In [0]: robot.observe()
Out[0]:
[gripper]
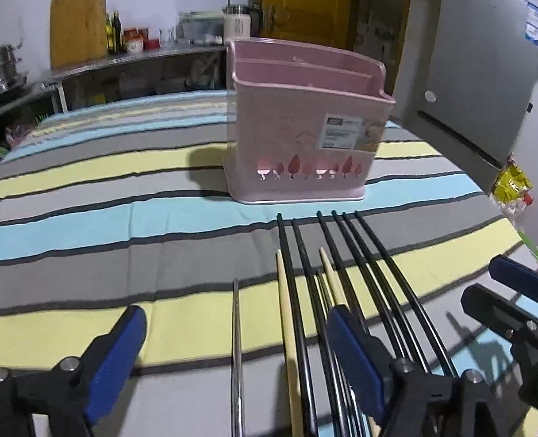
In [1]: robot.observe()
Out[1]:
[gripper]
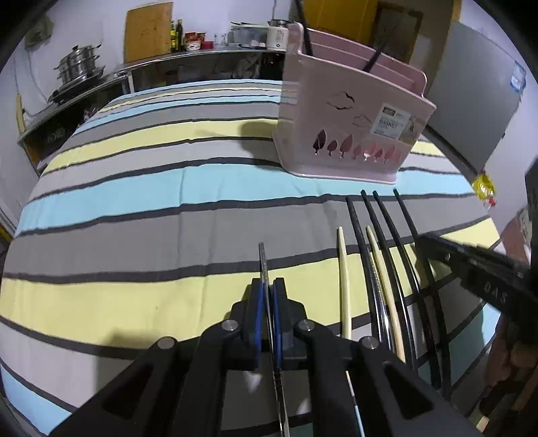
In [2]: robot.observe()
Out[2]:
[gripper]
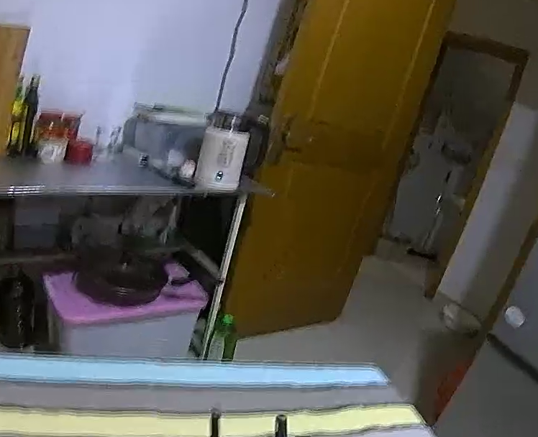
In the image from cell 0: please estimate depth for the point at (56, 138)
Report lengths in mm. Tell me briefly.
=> Around 323 mm.
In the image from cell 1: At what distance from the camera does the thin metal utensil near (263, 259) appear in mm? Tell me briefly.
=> Somewhere near 135 mm.
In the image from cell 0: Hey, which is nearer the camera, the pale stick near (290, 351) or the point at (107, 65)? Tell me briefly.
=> That would be the pale stick near (290, 351).
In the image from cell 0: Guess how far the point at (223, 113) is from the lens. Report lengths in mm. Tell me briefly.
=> 419 mm or so.
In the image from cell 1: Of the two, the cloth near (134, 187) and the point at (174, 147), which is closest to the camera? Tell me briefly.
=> The cloth near (134, 187) is in front.
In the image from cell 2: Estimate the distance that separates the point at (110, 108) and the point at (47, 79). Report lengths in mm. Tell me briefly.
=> 268 mm or so.
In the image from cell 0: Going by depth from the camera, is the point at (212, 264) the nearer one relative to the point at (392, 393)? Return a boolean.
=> False
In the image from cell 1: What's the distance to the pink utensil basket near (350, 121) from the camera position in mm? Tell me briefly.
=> Approximately 147 mm.
